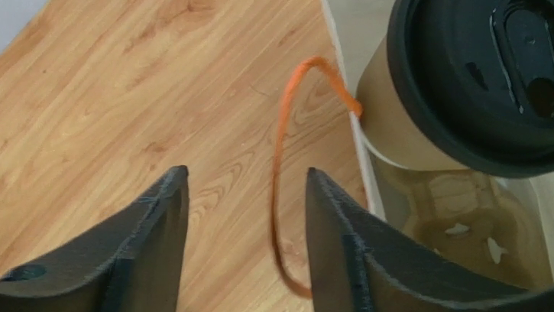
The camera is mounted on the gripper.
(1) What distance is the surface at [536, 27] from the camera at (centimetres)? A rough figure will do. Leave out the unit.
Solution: 17
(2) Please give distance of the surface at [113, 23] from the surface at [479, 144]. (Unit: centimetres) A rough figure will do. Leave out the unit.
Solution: 49
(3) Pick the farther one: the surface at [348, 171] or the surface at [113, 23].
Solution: surface at [113, 23]
